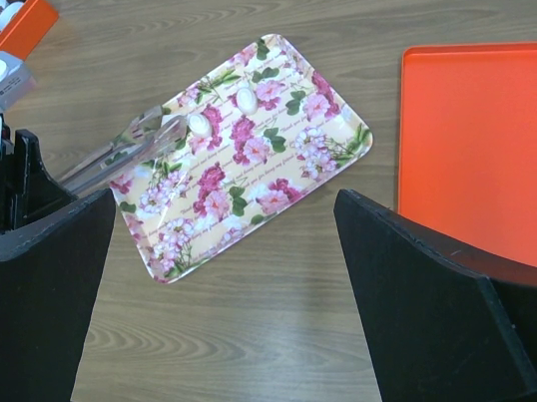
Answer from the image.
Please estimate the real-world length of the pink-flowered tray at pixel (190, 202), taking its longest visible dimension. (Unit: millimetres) Approx. 297 millimeters
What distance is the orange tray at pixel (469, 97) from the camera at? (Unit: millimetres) Approx. 422 millimeters
